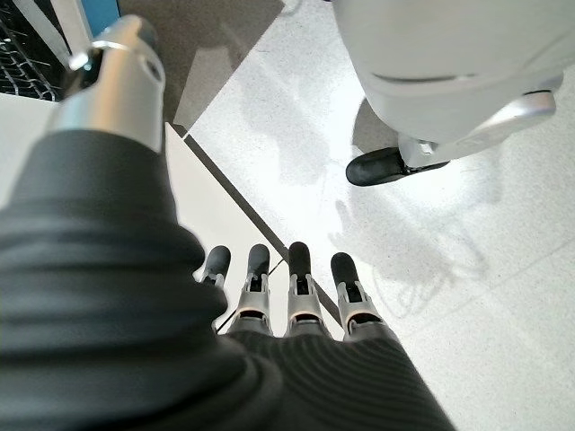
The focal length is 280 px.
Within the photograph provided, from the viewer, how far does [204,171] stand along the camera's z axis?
60.1cm

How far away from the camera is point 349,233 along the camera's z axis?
60.8cm

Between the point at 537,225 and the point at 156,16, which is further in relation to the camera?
the point at 156,16

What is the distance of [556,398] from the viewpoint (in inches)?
20.15

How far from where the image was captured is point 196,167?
58.9cm

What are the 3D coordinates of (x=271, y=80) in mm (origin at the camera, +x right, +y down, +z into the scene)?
(7, -264, 630)

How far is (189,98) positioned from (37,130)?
0.389 m

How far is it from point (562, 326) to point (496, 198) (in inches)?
9.62

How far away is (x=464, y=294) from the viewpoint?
21.67 inches

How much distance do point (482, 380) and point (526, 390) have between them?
6.8cm

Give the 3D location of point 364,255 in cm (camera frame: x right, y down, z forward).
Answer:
(20.2, 11.8, 60.2)

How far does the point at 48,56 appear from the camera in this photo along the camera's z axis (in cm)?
55.3

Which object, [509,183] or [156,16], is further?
[156,16]

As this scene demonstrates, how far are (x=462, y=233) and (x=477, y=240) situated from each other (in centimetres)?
2.6

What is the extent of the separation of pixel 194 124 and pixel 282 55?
0.260 metres

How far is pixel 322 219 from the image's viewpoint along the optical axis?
622 millimetres

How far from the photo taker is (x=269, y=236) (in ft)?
2.149

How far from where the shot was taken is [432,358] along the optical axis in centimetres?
57.6

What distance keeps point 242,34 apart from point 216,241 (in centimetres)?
47.2

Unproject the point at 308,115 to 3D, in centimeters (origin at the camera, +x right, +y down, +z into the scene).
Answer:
(8.6, -18.2, 61.1)
